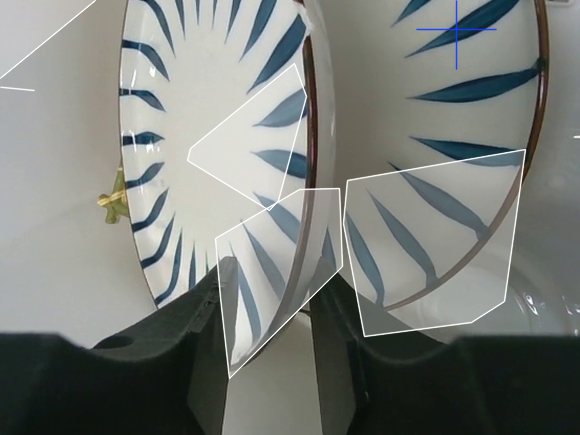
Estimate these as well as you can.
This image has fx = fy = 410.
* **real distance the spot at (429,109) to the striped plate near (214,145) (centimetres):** 9.0
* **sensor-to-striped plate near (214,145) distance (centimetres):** 18.0
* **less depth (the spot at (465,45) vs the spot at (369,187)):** spot at (465,45)
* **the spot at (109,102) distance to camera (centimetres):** 27.8
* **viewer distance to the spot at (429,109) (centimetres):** 15.9
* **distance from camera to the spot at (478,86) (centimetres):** 14.3
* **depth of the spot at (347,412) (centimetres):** 7.3
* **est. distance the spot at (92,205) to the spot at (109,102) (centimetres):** 7.5
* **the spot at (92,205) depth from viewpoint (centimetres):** 29.1
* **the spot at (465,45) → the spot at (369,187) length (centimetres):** 6.6
